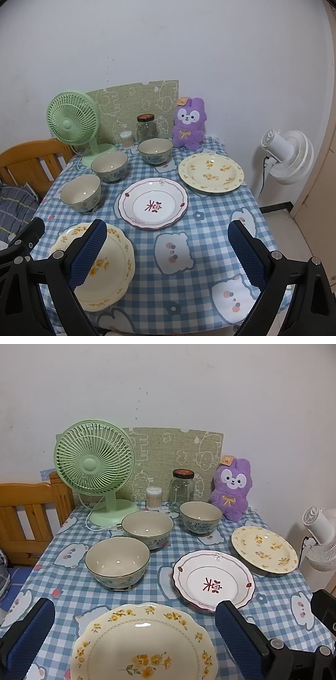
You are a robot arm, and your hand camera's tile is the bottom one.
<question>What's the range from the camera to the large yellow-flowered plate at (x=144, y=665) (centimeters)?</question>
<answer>23.1 centimeters</answer>
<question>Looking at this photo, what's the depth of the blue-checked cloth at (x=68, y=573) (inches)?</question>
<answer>15.6 inches</answer>
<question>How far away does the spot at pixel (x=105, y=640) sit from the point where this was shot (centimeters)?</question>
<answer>25.4 centimeters</answer>
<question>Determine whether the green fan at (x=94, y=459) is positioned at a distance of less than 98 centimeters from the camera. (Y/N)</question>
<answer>Y</answer>
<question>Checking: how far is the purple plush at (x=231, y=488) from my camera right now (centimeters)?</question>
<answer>64.1 centimeters</answer>
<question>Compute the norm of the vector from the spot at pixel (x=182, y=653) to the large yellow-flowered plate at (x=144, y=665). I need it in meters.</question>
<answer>0.064 meters</answer>
